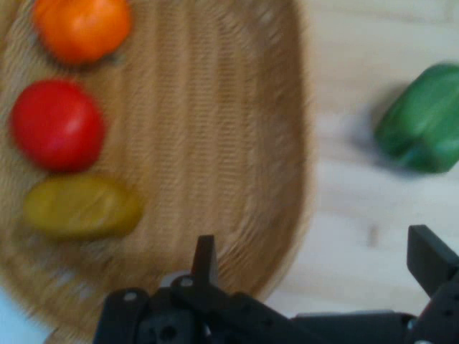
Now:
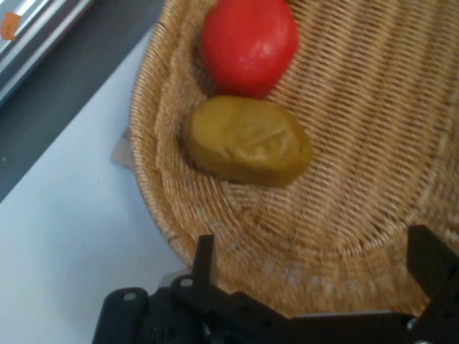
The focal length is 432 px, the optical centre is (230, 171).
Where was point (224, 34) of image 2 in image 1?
[29, 126]
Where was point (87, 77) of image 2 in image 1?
out of view
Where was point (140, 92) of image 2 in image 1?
out of view
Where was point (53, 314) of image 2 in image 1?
out of view
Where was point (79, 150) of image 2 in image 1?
out of view
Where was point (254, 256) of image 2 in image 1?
hidden
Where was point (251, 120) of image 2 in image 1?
[74, 193]
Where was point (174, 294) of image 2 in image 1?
on the gripper
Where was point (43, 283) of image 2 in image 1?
out of view
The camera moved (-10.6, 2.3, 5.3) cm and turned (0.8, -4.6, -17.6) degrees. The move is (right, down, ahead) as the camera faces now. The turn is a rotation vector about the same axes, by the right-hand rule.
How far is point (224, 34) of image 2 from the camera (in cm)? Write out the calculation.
In image 1: (29, 126)
Lens distortion: small
Without the rotation = (29, 126) rotated by (-0.8, 4.6, 17.6) degrees = (91, 82)
Shift in x = 91 − 224 = -133 px
Pixels from centre = 91 − 230 = -139 px
Depth = (focal length × move right − pixels from centre × move ahead) ÷ shift = (432 × (-10.6) − (-139) × 5.3) ÷ (-133) = (-4579.2 − (-736.7)) ÷ (-133) = -3842.5 ÷ (-133) = 28.9 cm
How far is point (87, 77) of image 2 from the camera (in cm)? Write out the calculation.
In image 1: out of view, so can't triangulate
Depth ≈ 50.6 cm
